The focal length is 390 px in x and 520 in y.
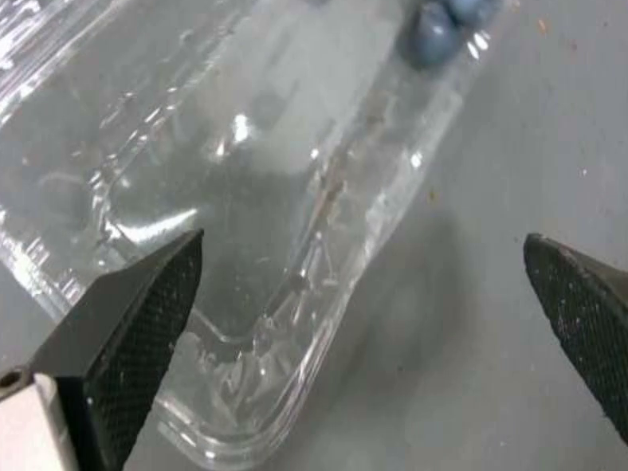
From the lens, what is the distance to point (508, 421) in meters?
0.143

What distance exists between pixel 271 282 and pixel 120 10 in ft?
0.321

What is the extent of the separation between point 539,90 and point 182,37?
0.167 meters

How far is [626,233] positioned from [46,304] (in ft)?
0.786

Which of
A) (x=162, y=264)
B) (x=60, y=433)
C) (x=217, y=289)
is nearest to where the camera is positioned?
(x=60, y=433)

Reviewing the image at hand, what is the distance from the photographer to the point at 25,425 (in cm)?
6.3

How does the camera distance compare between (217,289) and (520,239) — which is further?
(520,239)

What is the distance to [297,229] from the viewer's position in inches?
5.64

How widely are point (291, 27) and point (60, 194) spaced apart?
0.099 meters

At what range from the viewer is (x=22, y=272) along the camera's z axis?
123mm

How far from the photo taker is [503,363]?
148mm

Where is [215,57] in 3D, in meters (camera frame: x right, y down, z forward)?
(-0.039, -0.053, 0.152)

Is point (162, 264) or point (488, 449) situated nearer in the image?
point (162, 264)

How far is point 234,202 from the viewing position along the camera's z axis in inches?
5.54

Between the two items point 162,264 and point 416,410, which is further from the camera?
point 416,410

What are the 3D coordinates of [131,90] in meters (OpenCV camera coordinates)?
(-0.067, -0.040, 0.142)

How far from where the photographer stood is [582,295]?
91 millimetres

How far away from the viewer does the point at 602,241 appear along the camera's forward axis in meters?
0.172

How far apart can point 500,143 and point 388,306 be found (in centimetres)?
8.2

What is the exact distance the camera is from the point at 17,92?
134 millimetres

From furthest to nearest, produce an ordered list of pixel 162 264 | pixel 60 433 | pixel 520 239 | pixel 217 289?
pixel 520 239 > pixel 217 289 > pixel 162 264 > pixel 60 433

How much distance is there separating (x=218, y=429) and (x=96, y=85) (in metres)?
0.101

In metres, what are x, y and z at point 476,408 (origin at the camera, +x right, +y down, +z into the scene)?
(0.061, 0.049, 0.142)
